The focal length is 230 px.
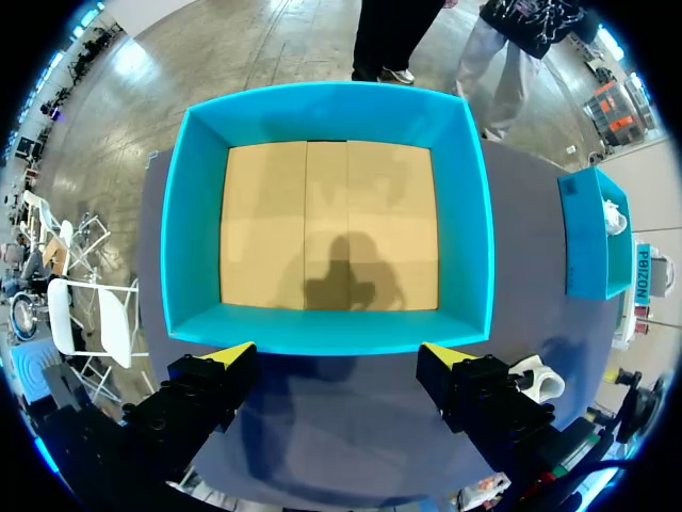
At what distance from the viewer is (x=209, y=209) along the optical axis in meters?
0.30

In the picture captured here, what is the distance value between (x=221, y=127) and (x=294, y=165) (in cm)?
13.9

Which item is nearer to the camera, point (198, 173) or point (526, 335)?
point (198, 173)

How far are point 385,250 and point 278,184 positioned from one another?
197mm

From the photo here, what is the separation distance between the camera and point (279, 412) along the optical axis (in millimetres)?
342

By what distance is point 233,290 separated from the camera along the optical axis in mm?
335

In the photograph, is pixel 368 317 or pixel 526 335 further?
pixel 526 335

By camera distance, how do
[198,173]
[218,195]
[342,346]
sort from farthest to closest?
[218,195]
[198,173]
[342,346]

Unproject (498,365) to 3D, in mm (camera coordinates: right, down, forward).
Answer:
(58, 38, 61)

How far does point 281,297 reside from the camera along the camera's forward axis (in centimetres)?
33.6

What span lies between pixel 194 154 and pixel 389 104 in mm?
269

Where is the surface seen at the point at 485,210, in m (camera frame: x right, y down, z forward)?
(0.160, -0.055, 0.206)

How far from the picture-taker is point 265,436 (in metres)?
0.34

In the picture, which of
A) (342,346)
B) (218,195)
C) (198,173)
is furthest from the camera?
(218,195)

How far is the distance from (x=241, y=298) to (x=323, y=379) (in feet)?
0.62

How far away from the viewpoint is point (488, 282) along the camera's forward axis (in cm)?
20.4

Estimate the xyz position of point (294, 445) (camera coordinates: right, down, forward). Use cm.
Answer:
(-9.2, 37.7, 34.3)

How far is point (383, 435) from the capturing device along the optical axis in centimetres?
34.3

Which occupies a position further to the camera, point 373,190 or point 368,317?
point 373,190

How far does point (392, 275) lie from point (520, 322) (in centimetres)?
31.6

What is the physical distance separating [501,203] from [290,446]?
64.7 cm

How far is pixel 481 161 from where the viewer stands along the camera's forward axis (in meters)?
0.20

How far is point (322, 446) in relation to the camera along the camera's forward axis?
34.3 cm
